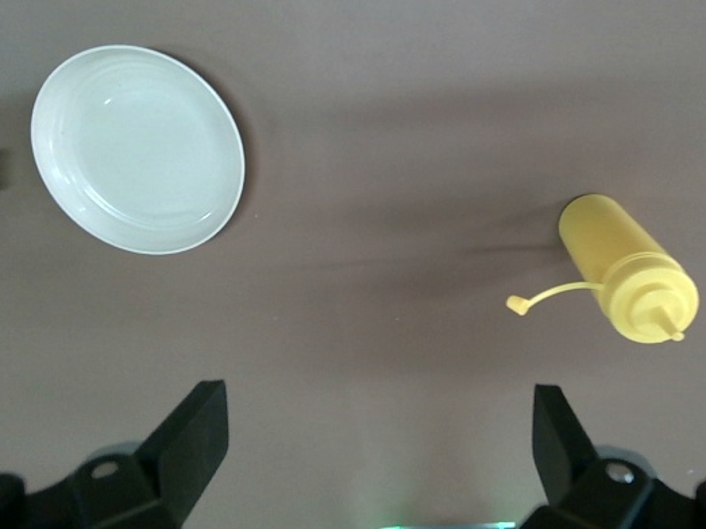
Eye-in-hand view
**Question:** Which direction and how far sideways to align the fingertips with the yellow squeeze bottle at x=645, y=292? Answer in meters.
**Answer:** right: 0.167 meters

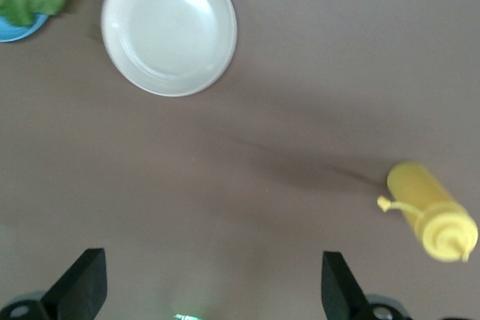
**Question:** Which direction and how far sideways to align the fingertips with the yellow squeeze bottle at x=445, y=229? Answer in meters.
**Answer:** right: 0.245 meters

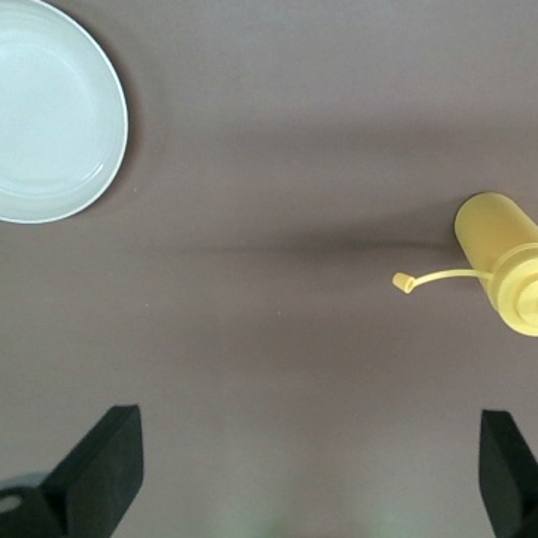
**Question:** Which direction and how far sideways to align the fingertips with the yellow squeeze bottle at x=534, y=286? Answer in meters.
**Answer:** right: 0.134 meters

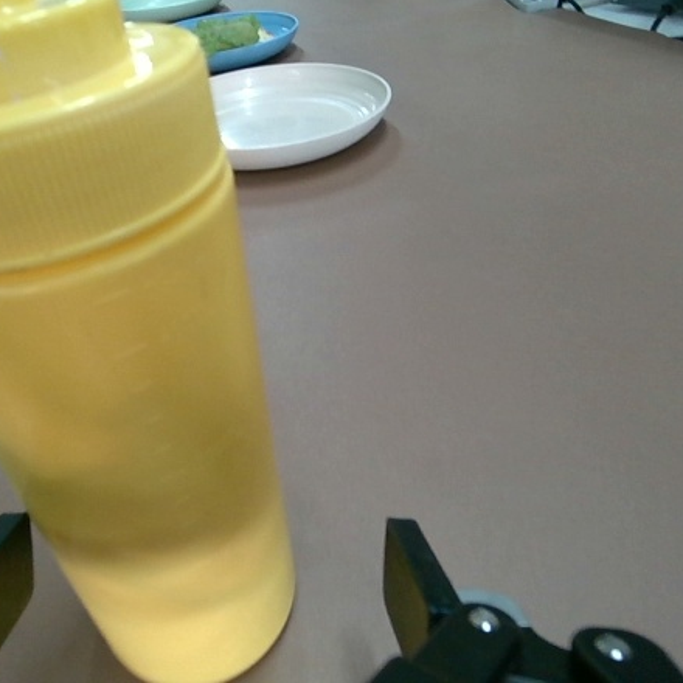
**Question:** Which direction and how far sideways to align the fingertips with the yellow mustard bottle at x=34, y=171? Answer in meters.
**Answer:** left: 0.018 meters

